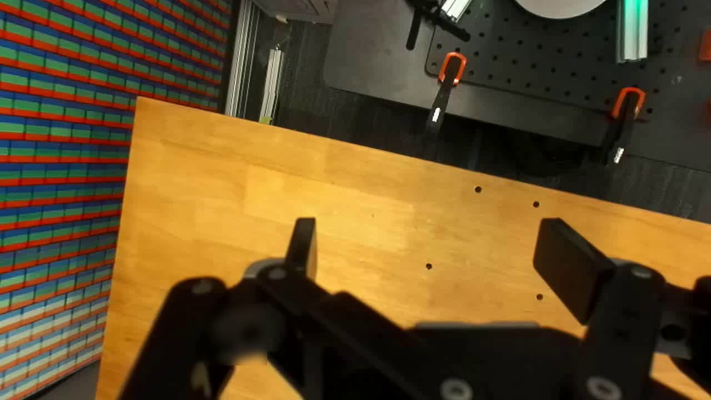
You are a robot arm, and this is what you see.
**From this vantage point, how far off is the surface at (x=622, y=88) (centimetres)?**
53.1

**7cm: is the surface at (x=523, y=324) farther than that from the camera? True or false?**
true

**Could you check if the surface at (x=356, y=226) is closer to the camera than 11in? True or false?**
false

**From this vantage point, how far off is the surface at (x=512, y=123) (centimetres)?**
56.9

